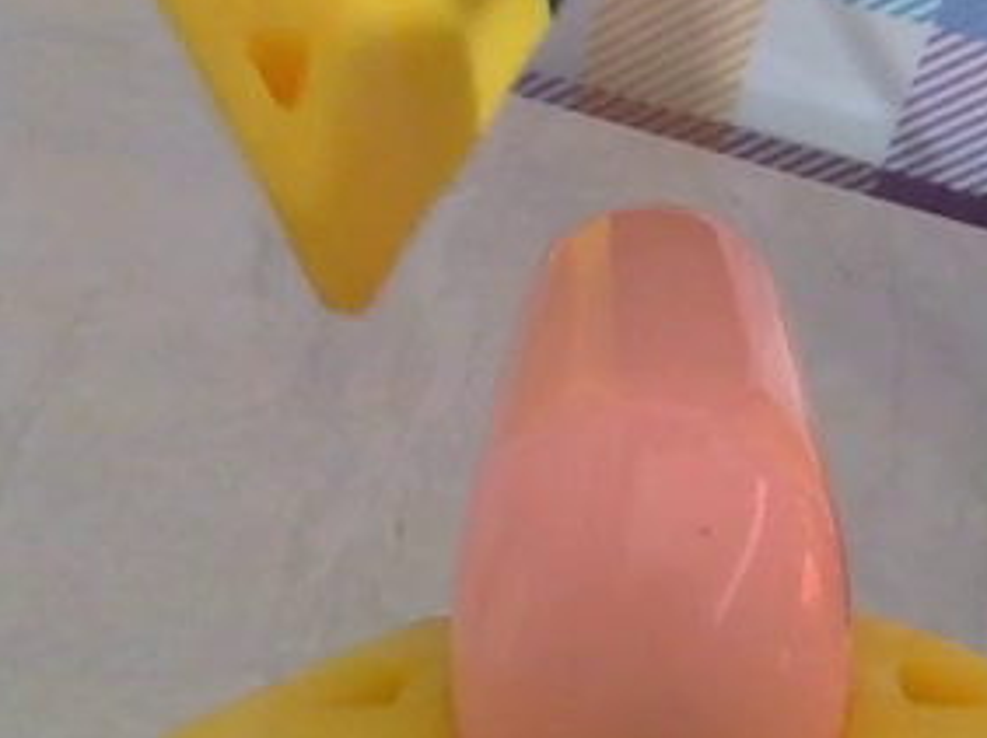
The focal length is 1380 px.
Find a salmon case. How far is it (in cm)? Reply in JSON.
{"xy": [645, 603], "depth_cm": 6.3}
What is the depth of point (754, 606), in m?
0.063
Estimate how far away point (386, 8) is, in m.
0.108
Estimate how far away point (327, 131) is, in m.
0.102
